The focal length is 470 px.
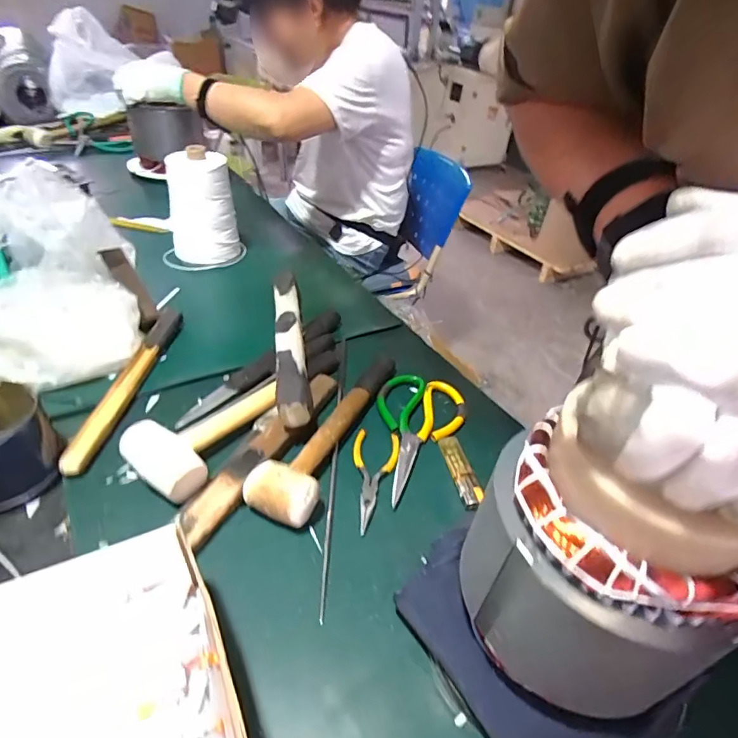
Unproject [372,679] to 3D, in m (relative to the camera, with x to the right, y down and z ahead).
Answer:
(0.003, 0.226, 0.340)

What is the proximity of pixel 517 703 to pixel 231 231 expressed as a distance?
2.357ft

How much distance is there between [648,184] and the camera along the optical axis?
11.02 inches

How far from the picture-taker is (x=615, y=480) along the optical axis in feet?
0.728

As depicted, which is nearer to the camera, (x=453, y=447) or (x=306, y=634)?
(x=306, y=634)

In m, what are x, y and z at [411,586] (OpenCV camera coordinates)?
(0.034, 0.173, 0.372)

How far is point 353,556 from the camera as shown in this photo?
40.7 cm

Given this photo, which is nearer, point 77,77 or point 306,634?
point 306,634

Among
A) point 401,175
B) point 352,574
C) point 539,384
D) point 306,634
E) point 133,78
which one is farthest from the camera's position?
point 539,384

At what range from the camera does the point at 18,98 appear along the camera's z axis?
1.406m

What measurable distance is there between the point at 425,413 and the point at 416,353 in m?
0.126

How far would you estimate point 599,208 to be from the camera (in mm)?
304

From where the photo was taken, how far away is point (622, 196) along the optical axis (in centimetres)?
29.2

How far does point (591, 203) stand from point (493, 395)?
142.7 cm

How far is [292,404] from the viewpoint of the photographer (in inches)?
17.96

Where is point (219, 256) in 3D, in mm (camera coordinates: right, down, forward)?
(-246, -185, 767)

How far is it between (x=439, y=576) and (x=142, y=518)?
26.6cm

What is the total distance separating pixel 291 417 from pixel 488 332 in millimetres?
1811

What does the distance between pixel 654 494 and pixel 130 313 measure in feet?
1.868

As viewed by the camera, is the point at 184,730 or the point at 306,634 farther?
the point at 306,634

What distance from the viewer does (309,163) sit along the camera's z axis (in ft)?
3.958

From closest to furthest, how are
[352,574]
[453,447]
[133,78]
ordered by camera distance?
1. [352,574]
2. [453,447]
3. [133,78]

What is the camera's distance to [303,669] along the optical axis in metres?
0.339
